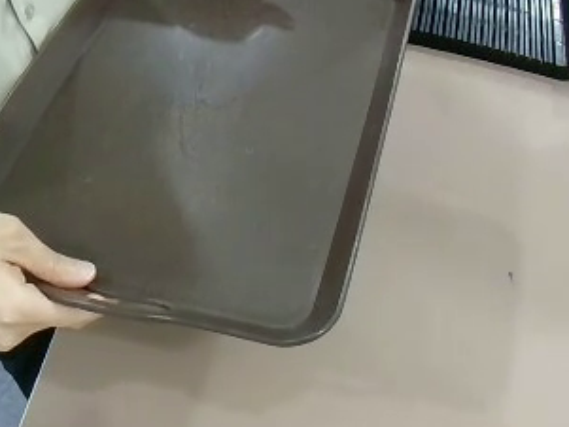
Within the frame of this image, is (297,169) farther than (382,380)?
No

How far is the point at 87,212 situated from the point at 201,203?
0.082 m

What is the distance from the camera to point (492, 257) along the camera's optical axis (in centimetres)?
65.7

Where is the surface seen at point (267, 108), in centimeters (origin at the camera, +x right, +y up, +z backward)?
(-1.2, 8.1, -52.1)

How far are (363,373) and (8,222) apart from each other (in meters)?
0.339

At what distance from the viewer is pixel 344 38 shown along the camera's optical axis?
1.852 ft

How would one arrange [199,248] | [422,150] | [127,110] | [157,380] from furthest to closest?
[422,150], [157,380], [127,110], [199,248]

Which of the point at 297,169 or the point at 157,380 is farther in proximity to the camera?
the point at 157,380

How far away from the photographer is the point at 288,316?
0.413 m

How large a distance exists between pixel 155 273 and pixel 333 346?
0.221 metres

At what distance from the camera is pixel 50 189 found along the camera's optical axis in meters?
0.488

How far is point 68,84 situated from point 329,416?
1.184 feet

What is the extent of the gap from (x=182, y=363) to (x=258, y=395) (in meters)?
0.074

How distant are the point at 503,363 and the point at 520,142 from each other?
0.886 ft

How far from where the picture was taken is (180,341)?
0.598 m

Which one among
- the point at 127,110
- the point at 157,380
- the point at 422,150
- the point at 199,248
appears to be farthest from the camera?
the point at 422,150

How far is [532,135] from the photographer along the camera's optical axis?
750 millimetres

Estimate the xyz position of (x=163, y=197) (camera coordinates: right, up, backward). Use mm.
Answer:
(-84, 12, -474)

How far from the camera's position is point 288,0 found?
60.0cm

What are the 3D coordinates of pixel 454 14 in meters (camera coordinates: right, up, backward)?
(0.216, 0.257, -0.830)

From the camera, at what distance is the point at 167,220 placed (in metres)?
0.462

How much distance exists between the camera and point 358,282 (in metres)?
0.637

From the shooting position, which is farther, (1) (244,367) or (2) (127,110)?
(1) (244,367)
